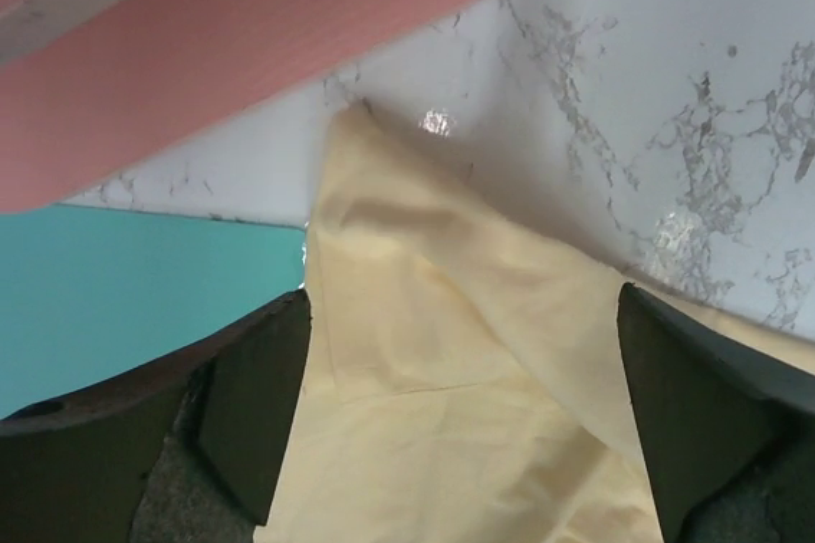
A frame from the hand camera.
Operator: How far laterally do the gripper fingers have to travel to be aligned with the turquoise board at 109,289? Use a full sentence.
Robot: Laterally, the turquoise board at 109,289 lies away from the gripper tips by 20 cm left.
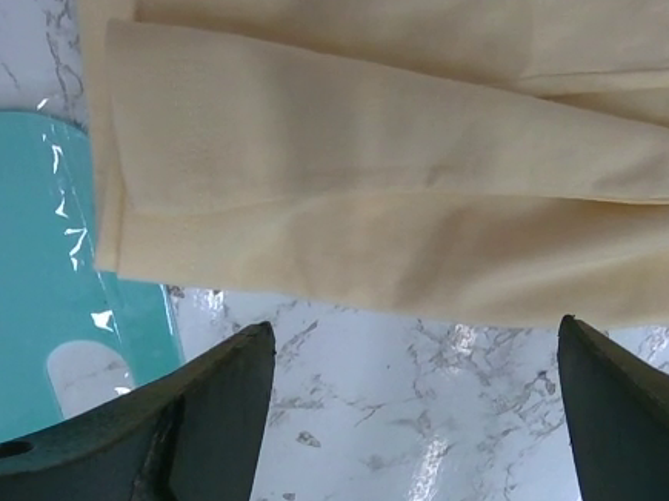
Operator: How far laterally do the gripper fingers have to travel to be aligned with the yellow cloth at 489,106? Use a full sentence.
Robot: Laterally, the yellow cloth at 489,106 lies away from the gripper tips by 2 cm right.
